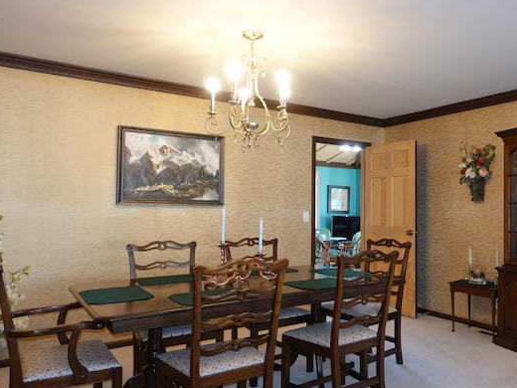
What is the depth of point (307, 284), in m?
2.912
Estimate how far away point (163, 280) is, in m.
3.012
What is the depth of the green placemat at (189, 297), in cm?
244.1
